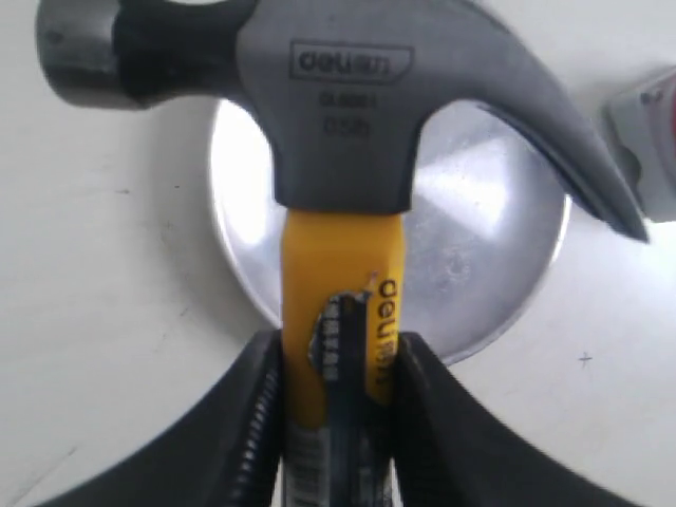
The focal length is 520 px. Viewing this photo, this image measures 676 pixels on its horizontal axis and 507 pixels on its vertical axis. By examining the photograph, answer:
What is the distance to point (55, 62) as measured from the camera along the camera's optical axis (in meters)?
0.079

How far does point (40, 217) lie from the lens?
22.5 centimetres

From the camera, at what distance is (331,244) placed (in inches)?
3.40

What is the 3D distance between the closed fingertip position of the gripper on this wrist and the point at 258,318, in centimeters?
14.1

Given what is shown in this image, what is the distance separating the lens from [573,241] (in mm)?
318

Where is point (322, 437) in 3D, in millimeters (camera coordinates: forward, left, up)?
(96, 2, -38)

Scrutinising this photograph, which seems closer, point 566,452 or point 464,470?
point 464,470

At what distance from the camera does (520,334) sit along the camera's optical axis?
11.98 inches

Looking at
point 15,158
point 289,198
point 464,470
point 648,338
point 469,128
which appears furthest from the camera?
point 648,338

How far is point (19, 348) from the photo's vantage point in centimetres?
22.0

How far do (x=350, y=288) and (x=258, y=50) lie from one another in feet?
0.133

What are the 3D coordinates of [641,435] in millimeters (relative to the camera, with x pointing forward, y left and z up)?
(331, -193, -130)

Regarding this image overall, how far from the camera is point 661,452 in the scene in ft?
1.102

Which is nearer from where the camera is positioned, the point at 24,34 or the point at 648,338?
the point at 24,34

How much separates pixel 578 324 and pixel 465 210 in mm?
104

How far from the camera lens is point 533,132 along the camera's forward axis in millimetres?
88

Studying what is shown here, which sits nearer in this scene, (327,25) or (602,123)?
(327,25)

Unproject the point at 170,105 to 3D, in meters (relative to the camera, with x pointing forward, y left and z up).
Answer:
(0.244, 0.077, 0.058)

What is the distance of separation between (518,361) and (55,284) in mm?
244

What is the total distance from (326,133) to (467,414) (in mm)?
49

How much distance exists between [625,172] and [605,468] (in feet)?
0.598

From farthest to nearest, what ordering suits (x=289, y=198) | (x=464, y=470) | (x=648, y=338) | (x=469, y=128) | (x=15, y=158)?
(x=648, y=338) > (x=469, y=128) > (x=15, y=158) > (x=289, y=198) > (x=464, y=470)

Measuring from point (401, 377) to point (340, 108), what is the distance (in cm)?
5.2

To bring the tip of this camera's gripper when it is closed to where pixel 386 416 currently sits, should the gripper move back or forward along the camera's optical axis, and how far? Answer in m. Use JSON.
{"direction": "back", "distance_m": 0.020}

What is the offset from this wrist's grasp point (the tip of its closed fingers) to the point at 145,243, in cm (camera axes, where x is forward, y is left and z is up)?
(11.8, 8.9, 2.6)

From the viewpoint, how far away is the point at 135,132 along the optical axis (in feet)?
0.787

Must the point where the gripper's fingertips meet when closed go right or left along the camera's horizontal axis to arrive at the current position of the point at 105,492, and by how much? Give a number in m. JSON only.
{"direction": "left", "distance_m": 0.028}
